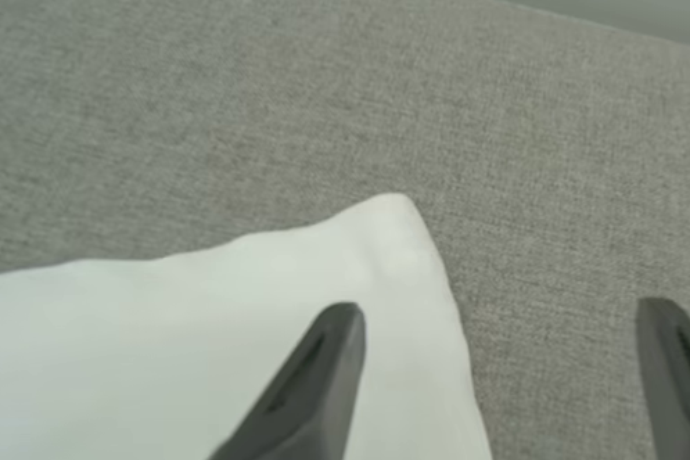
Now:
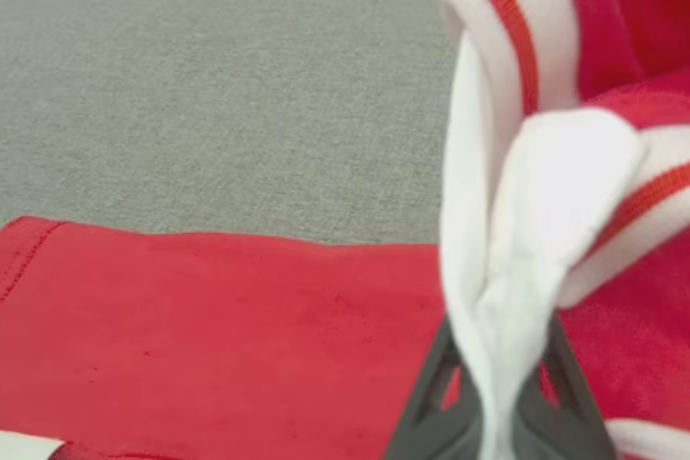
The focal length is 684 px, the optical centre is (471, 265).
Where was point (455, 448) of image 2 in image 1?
on the gripper
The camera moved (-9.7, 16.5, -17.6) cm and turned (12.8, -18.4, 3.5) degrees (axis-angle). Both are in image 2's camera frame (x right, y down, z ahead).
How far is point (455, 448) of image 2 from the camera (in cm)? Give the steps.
Match in image 1: it moves with the camera, so can't triangulate
Estimated depth: about 7.6 cm
